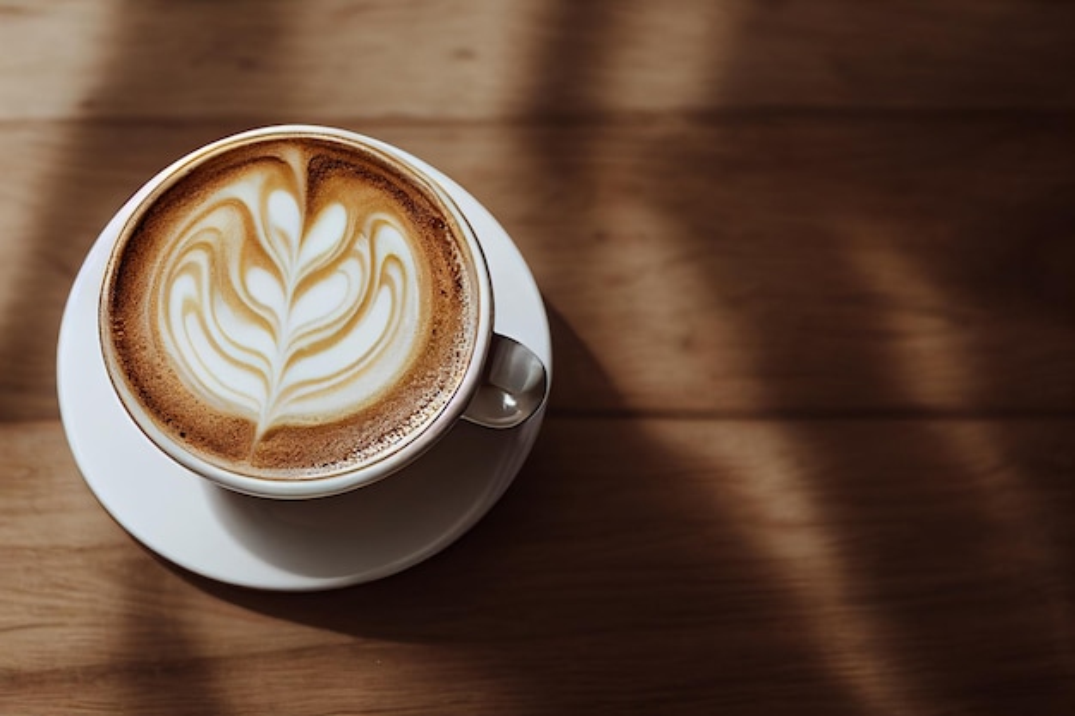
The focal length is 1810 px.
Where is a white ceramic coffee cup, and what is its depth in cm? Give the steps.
Pixel: (474, 397)
Endpoints: (107, 273), (543, 400)
Size in the image = sqrt((543 - 107)^2 + (400 - 273)^2) = 454 px
True size ≈ 13.0 cm
Depth = focal length * true size / size in the image = 1810 * 13.0 / 454 = 51.8 cm
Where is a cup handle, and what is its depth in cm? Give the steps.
Pixel: (509, 385)
Endpoints: (490, 426), (524, 345)
Size in the image = sqrt((524 - 490)^2 + (426 - 345)^2) = 88 px
True size ≈ 2.5 cm
Depth = focal length * true size / size in the image = 1810 * 2.5 / 88 = 51.4 cm
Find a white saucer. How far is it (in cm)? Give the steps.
Pixel: (294, 526)
Endpoints: (85, 474), (531, 443)
Size in the image = sqrt((531 - 85)^2 + (474 - 443)^2) = 447 px
True size ≈ 13.2 cm
Depth = focal length * true size / size in the image = 1810 * 13.2 / 447 = 53.4 cm
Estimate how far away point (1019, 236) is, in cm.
60.1
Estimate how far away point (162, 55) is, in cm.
59.4
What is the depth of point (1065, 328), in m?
0.592
